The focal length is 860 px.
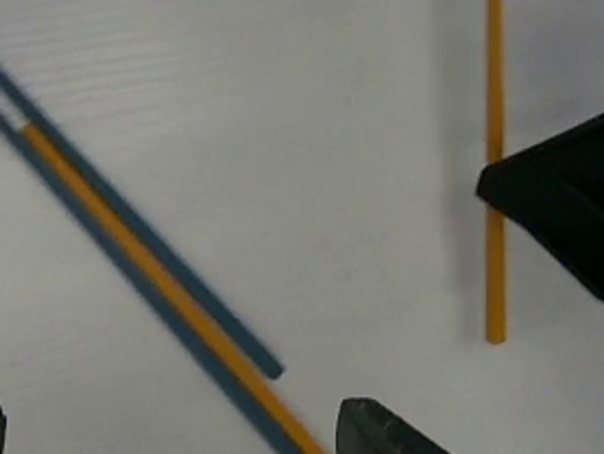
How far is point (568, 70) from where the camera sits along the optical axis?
0.410 meters

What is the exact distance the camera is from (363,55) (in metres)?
0.344

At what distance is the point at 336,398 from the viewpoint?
346mm

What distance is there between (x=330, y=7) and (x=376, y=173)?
6.6cm

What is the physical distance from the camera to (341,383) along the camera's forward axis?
1.138 feet

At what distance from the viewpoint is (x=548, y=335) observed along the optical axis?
1.357 feet

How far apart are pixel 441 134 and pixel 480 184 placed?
0.042m

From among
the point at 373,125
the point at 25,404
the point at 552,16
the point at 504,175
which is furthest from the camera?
the point at 552,16

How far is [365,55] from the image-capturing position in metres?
0.345

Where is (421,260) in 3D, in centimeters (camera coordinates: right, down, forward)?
(5.0, 1.5, 36.7)

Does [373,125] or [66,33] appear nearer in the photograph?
[66,33]

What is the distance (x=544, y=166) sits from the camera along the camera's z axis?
31.1 cm

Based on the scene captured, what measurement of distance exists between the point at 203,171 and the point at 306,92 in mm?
53

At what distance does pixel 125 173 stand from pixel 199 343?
0.067 meters

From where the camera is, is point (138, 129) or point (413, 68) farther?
point (413, 68)

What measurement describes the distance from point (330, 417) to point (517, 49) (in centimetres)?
18.0

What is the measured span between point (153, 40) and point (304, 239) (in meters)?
0.094

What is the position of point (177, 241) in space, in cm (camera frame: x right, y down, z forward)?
(-4.4, 0.5, 30.3)

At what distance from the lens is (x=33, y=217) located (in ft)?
0.895

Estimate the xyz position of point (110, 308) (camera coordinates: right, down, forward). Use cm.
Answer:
(-6.6, 2.8, 28.9)

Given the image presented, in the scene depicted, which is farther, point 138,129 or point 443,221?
point 443,221

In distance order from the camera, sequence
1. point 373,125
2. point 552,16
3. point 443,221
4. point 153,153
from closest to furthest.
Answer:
point 153,153 → point 373,125 → point 443,221 → point 552,16

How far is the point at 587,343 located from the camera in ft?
1.412
